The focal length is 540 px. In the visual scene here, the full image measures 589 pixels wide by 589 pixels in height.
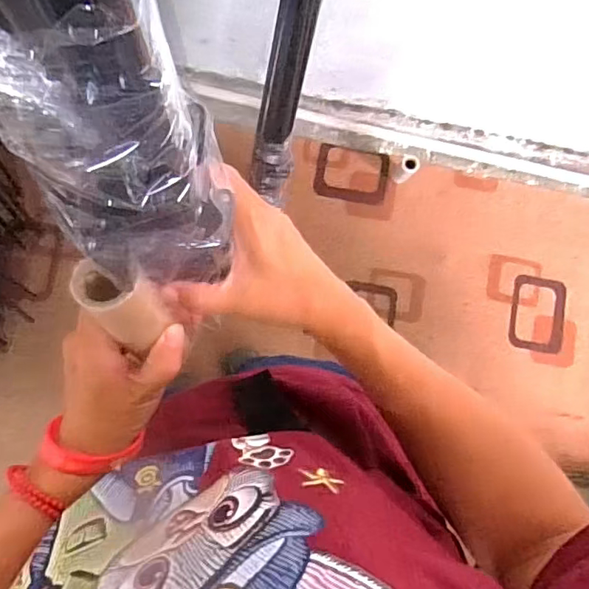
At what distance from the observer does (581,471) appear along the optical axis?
1.18m

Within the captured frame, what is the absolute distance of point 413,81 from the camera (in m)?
1.31

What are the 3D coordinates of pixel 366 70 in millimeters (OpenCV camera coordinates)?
(170, -530, 1279)

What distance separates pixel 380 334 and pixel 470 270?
1.07m

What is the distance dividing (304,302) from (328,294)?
16 mm

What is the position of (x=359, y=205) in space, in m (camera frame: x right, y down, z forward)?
(0.158, -0.218, 1.325)

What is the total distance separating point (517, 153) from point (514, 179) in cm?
7.4

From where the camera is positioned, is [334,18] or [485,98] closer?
[334,18]

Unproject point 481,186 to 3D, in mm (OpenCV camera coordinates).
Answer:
(479, -277, 1386)

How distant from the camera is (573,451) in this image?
1190mm

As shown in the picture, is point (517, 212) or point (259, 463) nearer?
point (259, 463)

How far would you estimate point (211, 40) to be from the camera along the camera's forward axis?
1.19 metres

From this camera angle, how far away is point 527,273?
52.02 inches

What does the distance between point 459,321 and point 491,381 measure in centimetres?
15.5

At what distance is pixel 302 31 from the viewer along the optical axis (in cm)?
78.4

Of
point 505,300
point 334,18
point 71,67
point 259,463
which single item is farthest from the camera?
point 505,300

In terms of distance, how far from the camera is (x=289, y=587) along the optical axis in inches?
7.41

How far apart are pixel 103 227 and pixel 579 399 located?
4.442 feet

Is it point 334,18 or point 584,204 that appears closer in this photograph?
point 334,18

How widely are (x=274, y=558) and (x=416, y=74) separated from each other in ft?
4.29

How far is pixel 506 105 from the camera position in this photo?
1374 millimetres

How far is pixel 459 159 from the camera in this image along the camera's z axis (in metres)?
1.40

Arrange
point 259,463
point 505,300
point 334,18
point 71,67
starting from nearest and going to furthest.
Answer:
point 71,67
point 259,463
point 334,18
point 505,300
